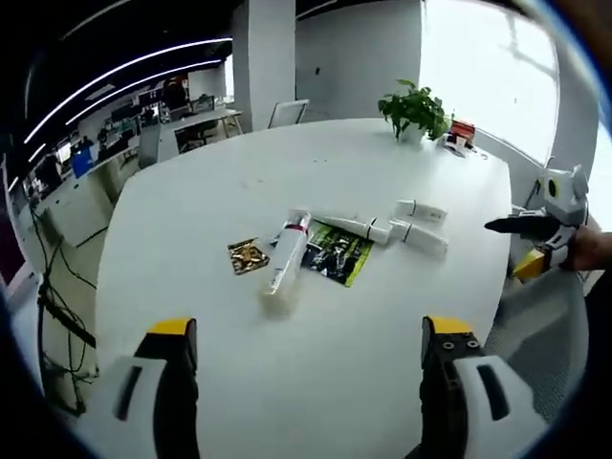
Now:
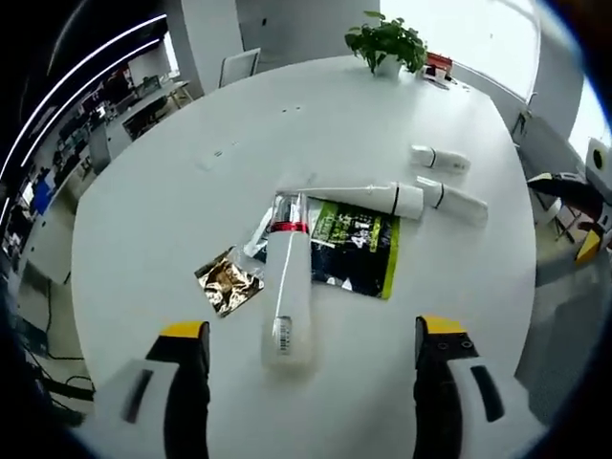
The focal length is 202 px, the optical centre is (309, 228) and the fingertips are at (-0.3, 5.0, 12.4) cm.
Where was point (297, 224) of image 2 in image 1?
[301, 226]
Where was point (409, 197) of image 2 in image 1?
[380, 228]
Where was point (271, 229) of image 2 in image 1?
[284, 227]
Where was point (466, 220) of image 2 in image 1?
[427, 251]
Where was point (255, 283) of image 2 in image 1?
[266, 260]
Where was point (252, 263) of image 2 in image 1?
[268, 248]
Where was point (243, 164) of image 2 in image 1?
[273, 191]
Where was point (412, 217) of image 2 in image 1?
[380, 242]
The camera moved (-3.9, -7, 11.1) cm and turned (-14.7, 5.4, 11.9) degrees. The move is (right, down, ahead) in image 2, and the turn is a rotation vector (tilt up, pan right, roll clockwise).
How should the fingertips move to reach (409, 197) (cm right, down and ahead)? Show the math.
In image 1: (380, 228)
Lens distortion: too large to triangulate
Depth by eye ≈ 21.5 cm
Right of the camera ≈ 11.7 cm
Down from the camera ≈ -3.7 cm
From the fingertips = (right, down, depth) - fingertips = (11.7, -3.7, 21.5) - (-0.3, 5.0, 12.4) = (12.0, -8.7, 9.1) cm
Would the fingertips close on that exact spot? no
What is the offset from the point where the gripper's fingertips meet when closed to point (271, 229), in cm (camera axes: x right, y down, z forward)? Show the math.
In image 1: (284, 227)
Lens distortion: small
Without the rotation = (284, 227) rotated by (14.7, -5.4, -11.9) degrees = (258, 181)
Disparity in y = 181 - 229 = -48 px
Pixels from centre = 181 - 228 = -47 px
Depth = (focal length · move down - pixels from centre · move ahead) / disparity = (202 · (-7) - (-47) · 11.1) / (-48) = (-1414 - (-521.7)) / (-48) = -892.3 / (-48) = 18.6 cm
Right of the camera = (x - centre x) · depth / focal length = (271 - 309) · 18.6 / 202 = -3.5 cm
Down from the camera = (y - centre y) · depth / focal length = (229 - 228) · 18.6 / 202 = 0.1 cm
From the fingertips = (right, down, depth) - fingertips = (-3.5, 0.1, 18.6) - (-0.3, 5.0, 12.4) = (-3.2, -4.9, 6.2) cm
Would the fingertips close on that exact spot? no
